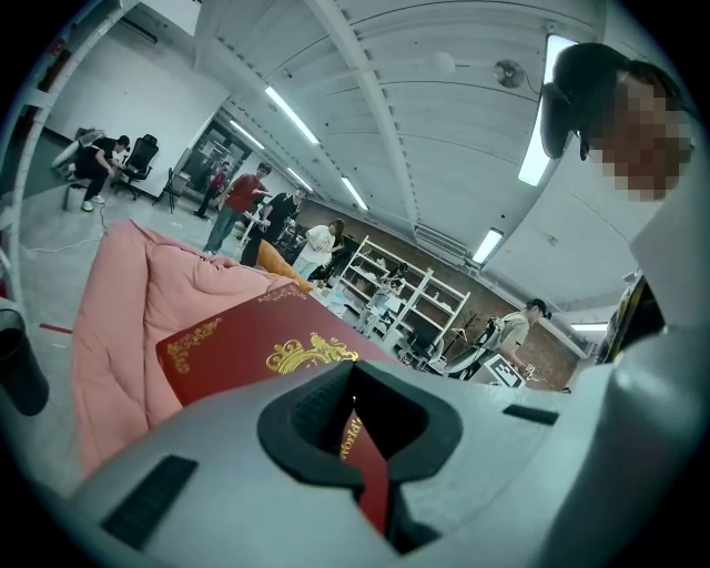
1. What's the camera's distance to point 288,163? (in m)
~4.21 m.
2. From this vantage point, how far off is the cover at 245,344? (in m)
~0.14 m.
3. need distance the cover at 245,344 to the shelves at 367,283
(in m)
~4.31 m.
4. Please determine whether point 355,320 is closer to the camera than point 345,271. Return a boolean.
True
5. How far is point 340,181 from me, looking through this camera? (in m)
~4.08 m.
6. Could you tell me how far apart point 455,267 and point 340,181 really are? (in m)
~3.81 m.
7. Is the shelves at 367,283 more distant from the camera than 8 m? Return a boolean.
False
